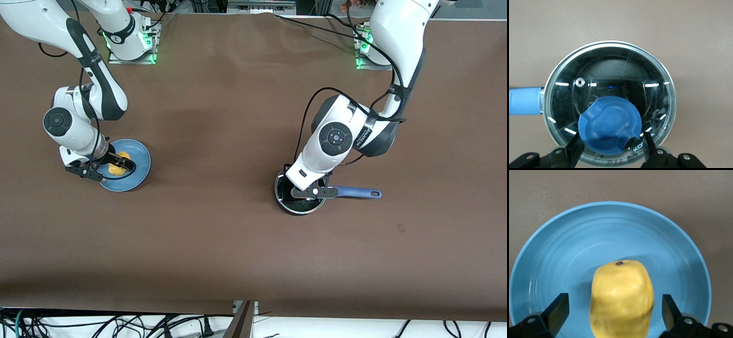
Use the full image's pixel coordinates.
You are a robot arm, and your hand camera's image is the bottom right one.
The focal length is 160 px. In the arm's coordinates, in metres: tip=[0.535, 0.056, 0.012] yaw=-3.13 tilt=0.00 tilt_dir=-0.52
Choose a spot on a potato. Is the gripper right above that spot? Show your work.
Potato: pixel (622, 298)
Going straight down, the gripper lands at: (617, 297)
Offset right in the picture ≈ 0.006 m
Offset up in the picture ≈ 0.014 m
Picture right, in the arm's axes = (cos(yaw), sin(yaw)) = (cos(-3.13), sin(-3.13)) = (-1.000, -0.012)
Picture up, in the arm's axes = (-sin(yaw), cos(yaw)) = (0.012, -1.000)
Move = offset right × picture right + offset up × picture up = 0.006 × (-1.000, -0.012) + 0.014 × (0.012, -1.000) = (-0.006, -0.014) m
Goal = tip + move = (0.535, 0.056) + (-0.006, -0.014) = (0.529, 0.042) m
Distance to move = √((-0.006)² + (-0.014)²) = 0.015 m
Lined up (within 0.02 m)? 0.015 < 0.02, so yes
